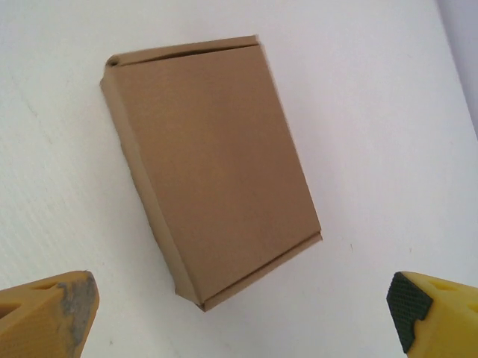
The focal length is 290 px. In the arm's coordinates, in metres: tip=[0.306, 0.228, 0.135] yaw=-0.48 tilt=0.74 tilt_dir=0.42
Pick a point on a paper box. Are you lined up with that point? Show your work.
Paper box: pixel (213, 164)
Where the gripper would land if lowered vertically: (170, 254)
Offset right in the picture ≈ 0.021 m
Offset up in the picture ≈ 0.051 m
Picture right, in the arm's axes = (cos(yaw), sin(yaw)) = (cos(-0.48), sin(-0.48)) = (0.887, -0.462)
Picture up, in the arm's axes = (-sin(yaw), cos(yaw)) = (0.462, 0.887)
Move = offset right × picture right + offset up × picture up = 0.021 × (0.887, -0.462) + 0.051 × (0.462, 0.887) = (0.042, 0.036) m
Target = tip + move = (0.306, 0.228) + (0.042, 0.036) = (0.348, 0.264) m
Length of the move = √(0.042² + 0.036²) = 0.055 m
Lined up (within 0.02 m)? 0.055 ≥ 0.02, so no
